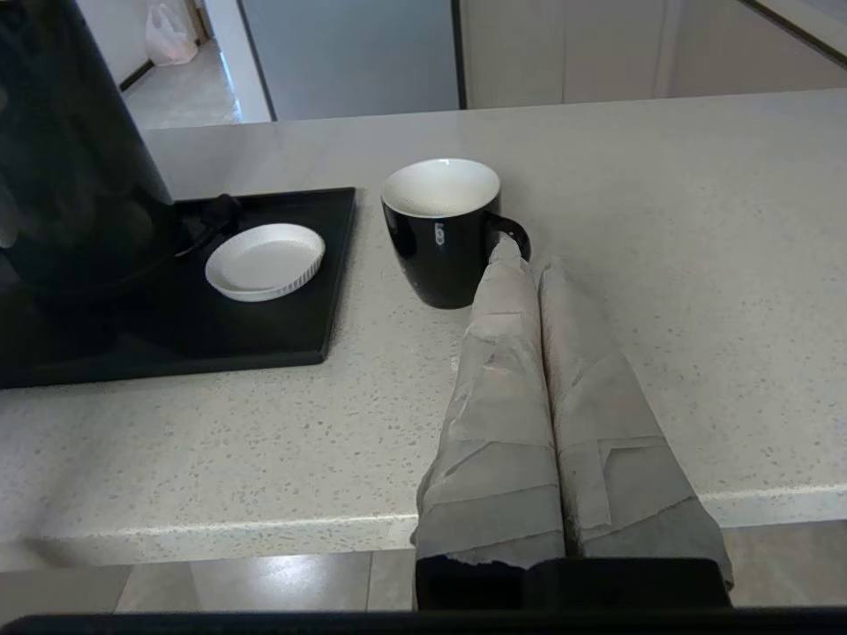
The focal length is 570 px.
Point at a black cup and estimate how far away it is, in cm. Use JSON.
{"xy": [443, 254], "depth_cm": 38.2}
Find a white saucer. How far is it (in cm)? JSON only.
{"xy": [262, 263], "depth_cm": 46.0}
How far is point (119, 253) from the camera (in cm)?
43.8
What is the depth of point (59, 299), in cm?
43.5
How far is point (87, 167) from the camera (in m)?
0.398
